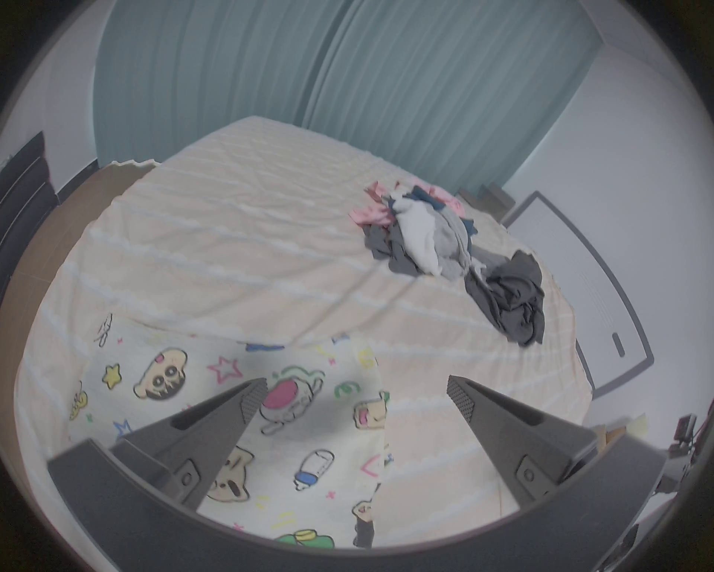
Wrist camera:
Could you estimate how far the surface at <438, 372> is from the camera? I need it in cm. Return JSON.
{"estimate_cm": 26.7}

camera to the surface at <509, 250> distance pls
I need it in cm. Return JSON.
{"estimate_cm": 90.6}

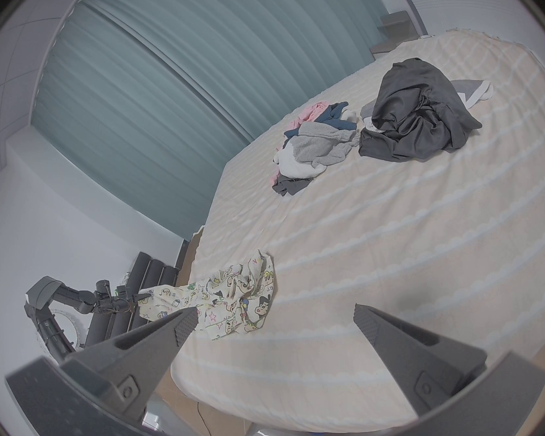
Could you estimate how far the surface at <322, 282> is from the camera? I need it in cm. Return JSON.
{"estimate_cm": 30.2}

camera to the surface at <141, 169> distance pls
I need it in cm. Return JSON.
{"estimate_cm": 147.8}

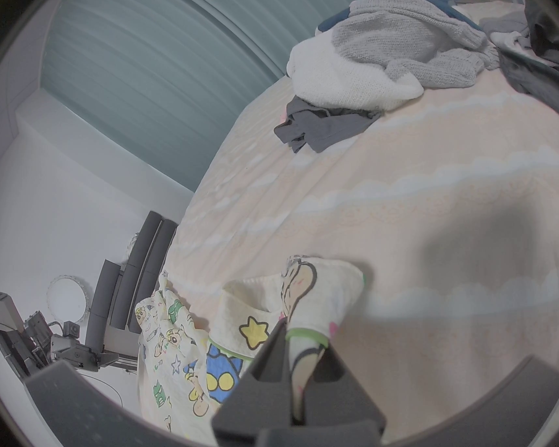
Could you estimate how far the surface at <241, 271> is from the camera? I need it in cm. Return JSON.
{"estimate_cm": 16.9}

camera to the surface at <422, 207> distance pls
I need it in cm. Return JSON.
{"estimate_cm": 8.1}

